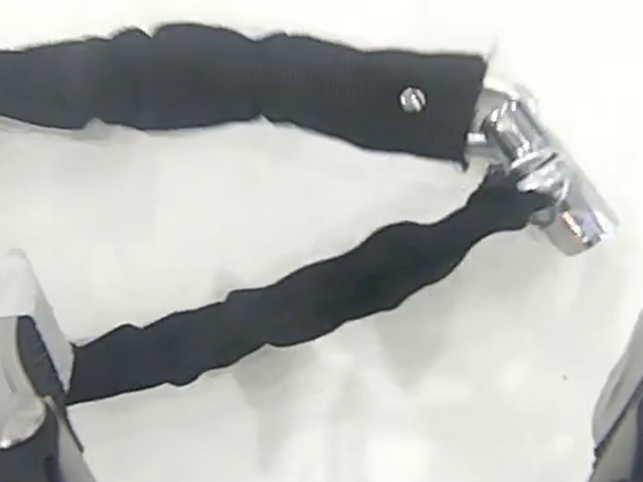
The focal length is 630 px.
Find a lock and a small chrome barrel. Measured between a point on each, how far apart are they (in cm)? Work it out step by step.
Lock: pixel (121, 60), depth ≈ 19.8 cm
Small chrome barrel: pixel (546, 184), depth ≈ 16.1 cm
Offset in the image plane ≈ 12.8 cm
Depth offset = 19.8 − 16.1 = 3.7 cm
Straight-line distance = √(offset in the image plane² + depth offset²) = √(12.8² + 3.7²) = 13.3 cm
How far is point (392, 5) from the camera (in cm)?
20.6
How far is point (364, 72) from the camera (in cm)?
19.0
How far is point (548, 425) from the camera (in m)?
0.198
